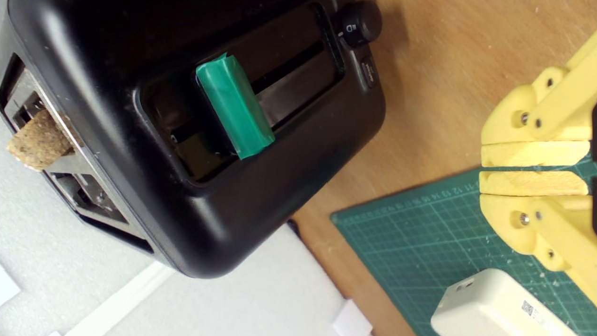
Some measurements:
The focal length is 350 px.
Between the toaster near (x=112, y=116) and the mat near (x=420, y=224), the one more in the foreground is the toaster.
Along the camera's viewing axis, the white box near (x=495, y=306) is 40.3 cm out.
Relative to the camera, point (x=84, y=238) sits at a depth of 55.6 cm.
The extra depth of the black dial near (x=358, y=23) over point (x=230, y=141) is 8.5 cm.
